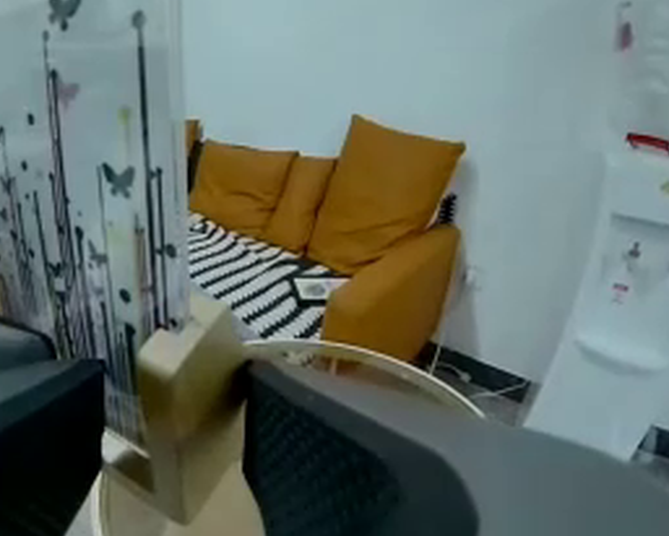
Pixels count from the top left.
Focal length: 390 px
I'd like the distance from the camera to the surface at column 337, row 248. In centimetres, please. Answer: 123.5 centimetres
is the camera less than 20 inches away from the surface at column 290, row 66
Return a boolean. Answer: False
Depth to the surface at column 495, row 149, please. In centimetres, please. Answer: 113.6 centimetres
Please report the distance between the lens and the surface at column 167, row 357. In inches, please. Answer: 3.5 inches
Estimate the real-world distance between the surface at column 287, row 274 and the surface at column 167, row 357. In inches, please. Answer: 42.4 inches
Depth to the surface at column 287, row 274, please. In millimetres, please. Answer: 1160 millimetres
